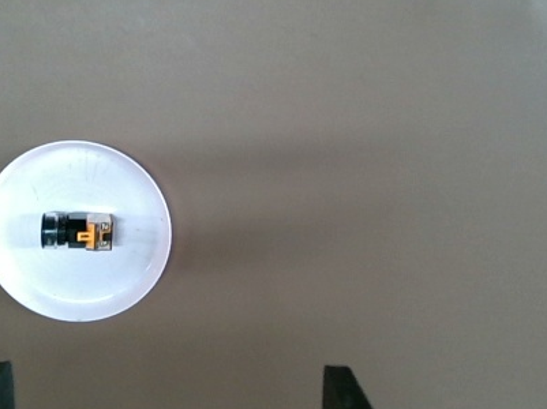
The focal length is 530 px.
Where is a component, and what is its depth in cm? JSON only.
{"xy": [82, 231], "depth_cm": 49.8}
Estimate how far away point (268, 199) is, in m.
0.544
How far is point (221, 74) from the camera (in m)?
0.515
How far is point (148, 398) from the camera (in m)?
0.579
